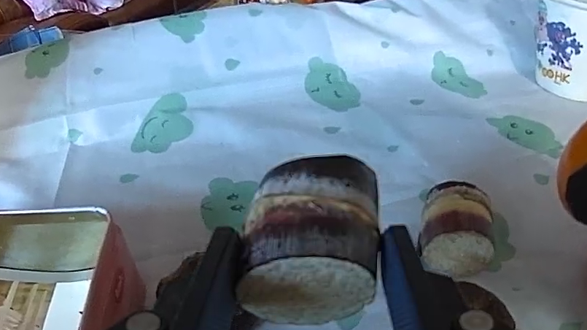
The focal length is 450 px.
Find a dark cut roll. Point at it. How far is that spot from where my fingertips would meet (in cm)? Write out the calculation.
Where the fingertips would meet: at (309, 242), depth ≈ 13.1 cm
Dark cut roll: at (313, 240), depth ≈ 10.4 cm
Forward = object depth - fingertip depth = 10.4 - 13.1 = -2.7 cm
Right of the fingertips ≈ 0.1 cm
Down from the fingertips ≈ -0.8 cm
Straight-line distance = √(forward² + right² + down²) = √((-2.7)² + 0.1² + (-0.8)²) = 2.8 cm
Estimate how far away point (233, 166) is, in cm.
29.4
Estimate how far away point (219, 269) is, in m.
0.10
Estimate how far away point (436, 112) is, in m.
0.35
